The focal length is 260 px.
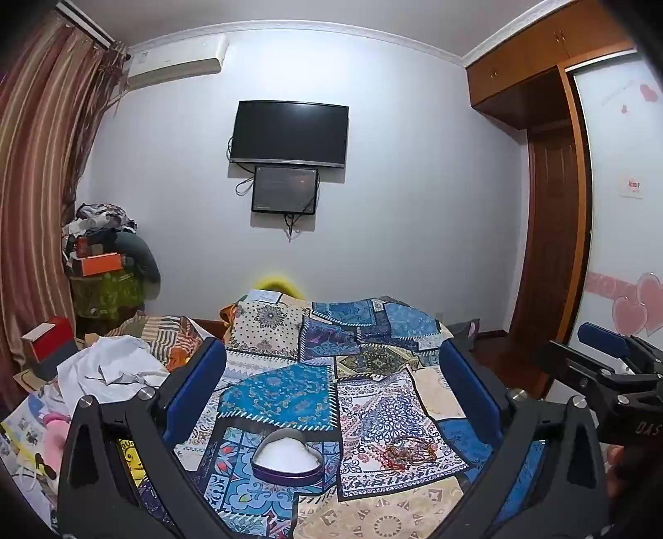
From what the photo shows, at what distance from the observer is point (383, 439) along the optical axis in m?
0.318

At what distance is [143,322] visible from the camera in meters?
0.963

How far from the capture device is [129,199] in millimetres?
1397

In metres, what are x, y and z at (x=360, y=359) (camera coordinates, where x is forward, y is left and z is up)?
(0.659, -0.077, -0.251)

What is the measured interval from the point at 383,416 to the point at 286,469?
0.605 feet

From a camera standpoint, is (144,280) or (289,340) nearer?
(289,340)

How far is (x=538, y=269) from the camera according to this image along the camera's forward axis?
1.643m

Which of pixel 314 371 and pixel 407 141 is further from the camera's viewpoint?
pixel 407 141

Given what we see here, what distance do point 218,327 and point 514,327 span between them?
2396 mm

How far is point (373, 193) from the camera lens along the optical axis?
1.655 meters

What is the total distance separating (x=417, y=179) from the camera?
5.510 ft

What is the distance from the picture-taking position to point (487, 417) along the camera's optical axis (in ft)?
0.214

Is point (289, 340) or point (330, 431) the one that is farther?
point (289, 340)

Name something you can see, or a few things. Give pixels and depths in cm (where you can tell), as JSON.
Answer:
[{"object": "purple heart-shaped box", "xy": [286, 460], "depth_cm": 28.5}, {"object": "red box", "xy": [45, 338]}, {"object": "wooden wardrobe", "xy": [555, 231]}, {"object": "TV", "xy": [289, 132], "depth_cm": 143.9}, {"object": "patchwork bedspread", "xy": [289, 385], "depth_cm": 49.6}]

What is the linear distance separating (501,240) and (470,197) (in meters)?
0.506

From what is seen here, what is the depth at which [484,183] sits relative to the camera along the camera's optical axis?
1757 mm

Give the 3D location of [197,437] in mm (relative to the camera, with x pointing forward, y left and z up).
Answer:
(327, 237, -299)

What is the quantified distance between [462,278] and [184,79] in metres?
2.720
